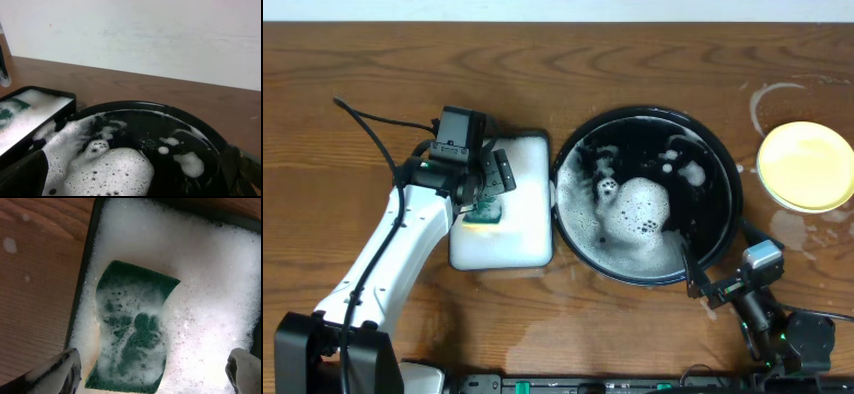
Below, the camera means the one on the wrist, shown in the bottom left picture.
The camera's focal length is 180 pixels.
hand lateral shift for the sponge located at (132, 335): 2.0 cm left.
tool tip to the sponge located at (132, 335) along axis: 5.8 cm.
